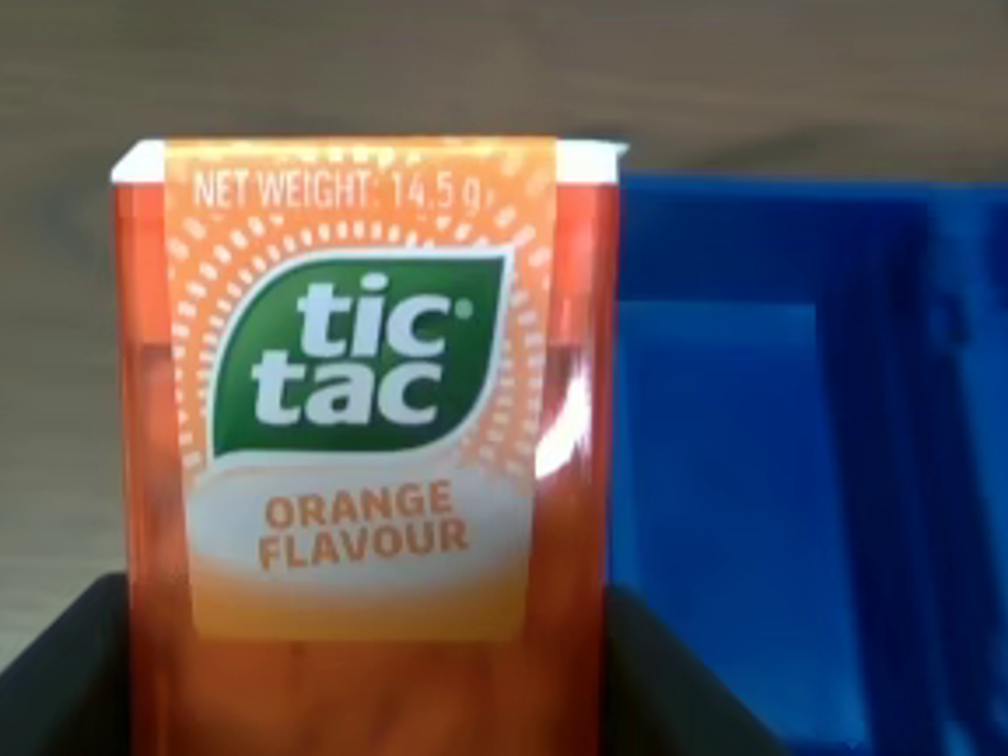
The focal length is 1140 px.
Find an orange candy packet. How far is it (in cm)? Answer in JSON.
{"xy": [362, 278], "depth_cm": 7.9}
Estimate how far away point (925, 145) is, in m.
0.395
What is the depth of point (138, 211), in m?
0.080
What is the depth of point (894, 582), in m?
0.312
